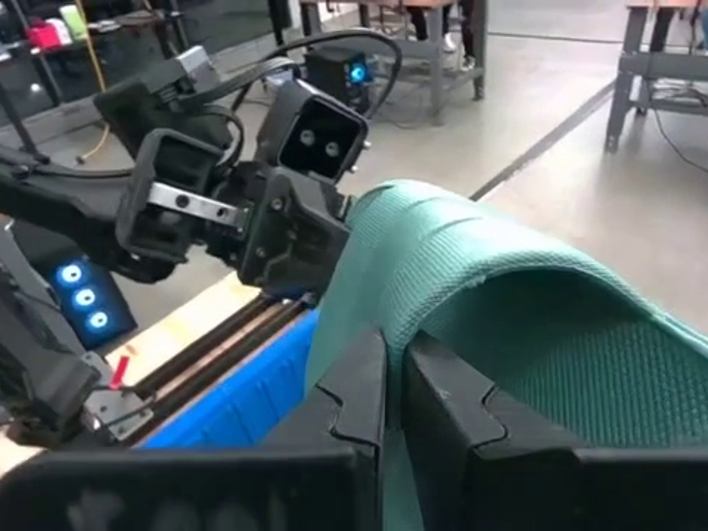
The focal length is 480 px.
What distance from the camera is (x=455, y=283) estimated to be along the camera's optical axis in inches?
3.66

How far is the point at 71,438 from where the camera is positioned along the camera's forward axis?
0.570 m

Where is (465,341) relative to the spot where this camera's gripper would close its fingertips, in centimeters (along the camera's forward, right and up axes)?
(4.7, 2.5, -0.7)

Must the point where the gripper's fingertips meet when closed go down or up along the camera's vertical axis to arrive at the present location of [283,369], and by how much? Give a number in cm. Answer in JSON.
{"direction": "down", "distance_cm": 7.9}

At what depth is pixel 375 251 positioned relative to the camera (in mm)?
130

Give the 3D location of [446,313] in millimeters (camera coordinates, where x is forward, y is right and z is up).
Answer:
(157, 30, -16)

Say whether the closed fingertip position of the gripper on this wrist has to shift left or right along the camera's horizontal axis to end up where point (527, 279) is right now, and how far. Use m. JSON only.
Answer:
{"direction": "right", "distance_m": 0.043}

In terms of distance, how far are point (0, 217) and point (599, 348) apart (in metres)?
1.604

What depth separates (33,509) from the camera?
36mm

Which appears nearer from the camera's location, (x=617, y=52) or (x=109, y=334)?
(x=109, y=334)

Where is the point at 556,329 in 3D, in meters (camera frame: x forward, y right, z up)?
(0.142, 0.060, -0.019)

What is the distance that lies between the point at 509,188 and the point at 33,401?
256.7 cm

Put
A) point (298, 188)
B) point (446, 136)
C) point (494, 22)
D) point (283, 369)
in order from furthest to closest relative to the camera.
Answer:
point (494, 22)
point (446, 136)
point (283, 369)
point (298, 188)

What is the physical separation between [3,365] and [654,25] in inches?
127.38

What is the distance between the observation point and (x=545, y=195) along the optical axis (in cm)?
258.7

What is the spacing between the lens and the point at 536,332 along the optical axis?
147 mm

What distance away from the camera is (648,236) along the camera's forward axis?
2.196 m

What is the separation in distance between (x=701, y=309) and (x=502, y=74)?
296.0cm

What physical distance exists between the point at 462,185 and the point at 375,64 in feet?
4.390

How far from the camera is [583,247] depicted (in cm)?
220.0

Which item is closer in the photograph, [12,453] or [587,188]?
[12,453]

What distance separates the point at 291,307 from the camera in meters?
0.779

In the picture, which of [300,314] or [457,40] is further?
[457,40]

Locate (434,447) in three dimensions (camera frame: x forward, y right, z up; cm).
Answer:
(7.8, 1.3, -2.9)

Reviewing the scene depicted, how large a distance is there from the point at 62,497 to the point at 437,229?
0.091 meters

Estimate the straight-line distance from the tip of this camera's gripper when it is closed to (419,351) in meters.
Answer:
0.019

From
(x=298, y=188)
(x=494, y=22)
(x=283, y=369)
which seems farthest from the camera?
(x=494, y=22)
